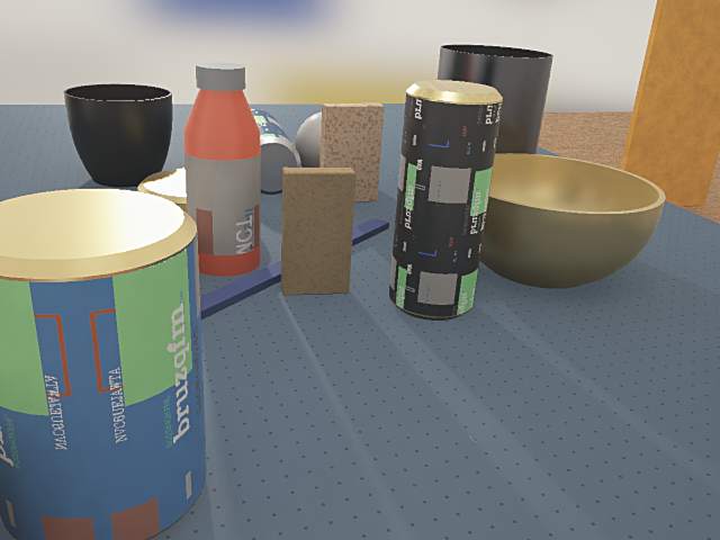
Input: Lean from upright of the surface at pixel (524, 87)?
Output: Approx. 0 degrees
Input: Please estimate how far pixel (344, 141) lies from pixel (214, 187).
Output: Approx. 185 millimetres
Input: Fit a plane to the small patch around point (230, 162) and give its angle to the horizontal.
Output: Approx. 89 degrees
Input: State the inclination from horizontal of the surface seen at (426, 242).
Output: Approx. 90 degrees
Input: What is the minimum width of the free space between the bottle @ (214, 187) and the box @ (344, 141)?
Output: Approx. 126 millimetres
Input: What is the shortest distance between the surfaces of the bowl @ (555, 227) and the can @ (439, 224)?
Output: Approx. 11 millimetres
